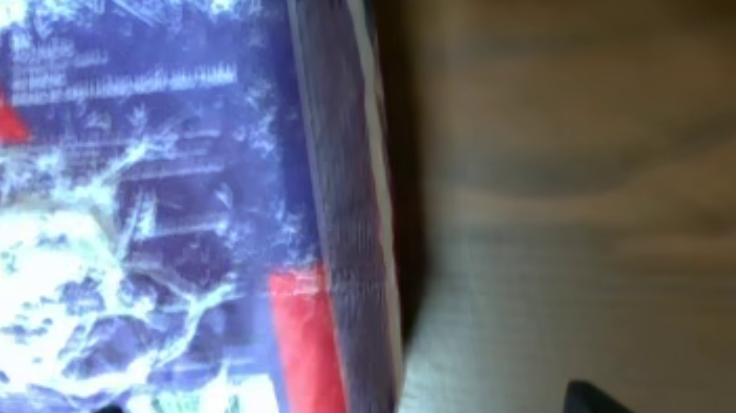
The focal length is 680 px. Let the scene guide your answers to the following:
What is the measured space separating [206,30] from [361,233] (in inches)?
2.14

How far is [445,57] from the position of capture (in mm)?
173

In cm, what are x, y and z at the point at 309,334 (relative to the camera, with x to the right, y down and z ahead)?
(-1.2, 2.6, 13.7)

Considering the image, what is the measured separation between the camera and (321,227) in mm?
133

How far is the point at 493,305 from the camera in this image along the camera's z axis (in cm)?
18.9

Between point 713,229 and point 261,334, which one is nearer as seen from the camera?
point 261,334

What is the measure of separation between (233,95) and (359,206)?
39mm

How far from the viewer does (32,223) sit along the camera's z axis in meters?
0.139

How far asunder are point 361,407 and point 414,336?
0.170ft

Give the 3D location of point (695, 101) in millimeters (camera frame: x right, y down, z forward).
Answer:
(77, -25, 166)

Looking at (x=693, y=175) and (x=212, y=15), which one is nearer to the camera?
(x=212, y=15)

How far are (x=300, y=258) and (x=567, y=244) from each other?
0.264 ft

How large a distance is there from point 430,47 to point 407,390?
0.099m

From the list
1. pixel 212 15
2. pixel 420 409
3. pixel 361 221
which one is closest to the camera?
pixel 212 15

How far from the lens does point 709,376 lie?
18.3 cm

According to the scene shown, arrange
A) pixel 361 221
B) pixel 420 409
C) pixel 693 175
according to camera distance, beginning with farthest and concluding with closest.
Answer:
pixel 420 409 → pixel 693 175 → pixel 361 221

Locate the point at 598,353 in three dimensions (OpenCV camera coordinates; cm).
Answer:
(6.2, 4.0, 18.7)

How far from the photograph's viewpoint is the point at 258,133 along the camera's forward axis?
126 mm

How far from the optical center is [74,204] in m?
0.136

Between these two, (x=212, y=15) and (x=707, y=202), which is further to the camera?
(x=707, y=202)

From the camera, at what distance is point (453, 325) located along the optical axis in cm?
19.3

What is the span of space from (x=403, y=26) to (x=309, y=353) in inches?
3.37

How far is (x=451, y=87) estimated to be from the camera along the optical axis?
6.89 inches
